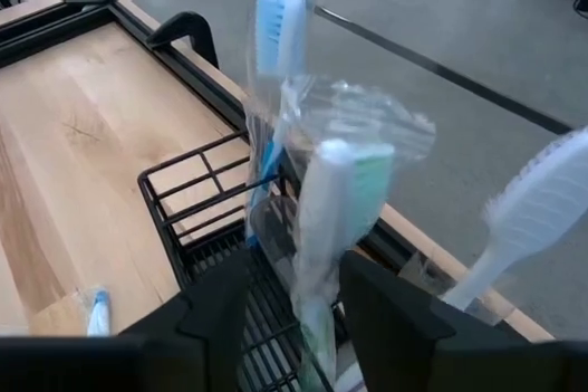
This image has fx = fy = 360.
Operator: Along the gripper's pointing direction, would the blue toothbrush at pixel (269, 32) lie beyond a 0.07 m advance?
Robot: nope
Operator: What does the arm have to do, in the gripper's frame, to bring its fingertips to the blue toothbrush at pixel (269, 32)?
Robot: 0.007 m to the left, 0.066 m up, 0.040 m forward
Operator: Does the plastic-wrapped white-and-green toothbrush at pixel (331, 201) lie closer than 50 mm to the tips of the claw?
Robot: yep
